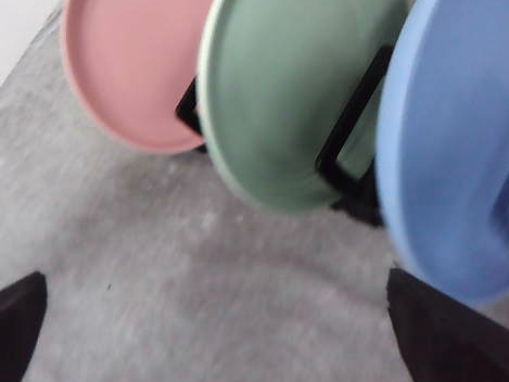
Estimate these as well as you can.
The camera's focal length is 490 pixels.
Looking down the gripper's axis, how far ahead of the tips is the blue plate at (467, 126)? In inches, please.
6.2 in
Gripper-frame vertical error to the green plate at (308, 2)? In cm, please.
up by 5.7 cm
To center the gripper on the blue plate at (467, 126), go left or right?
right
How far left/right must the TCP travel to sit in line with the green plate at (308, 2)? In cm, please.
right by 6.1 cm
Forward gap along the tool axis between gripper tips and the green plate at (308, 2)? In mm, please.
242 mm
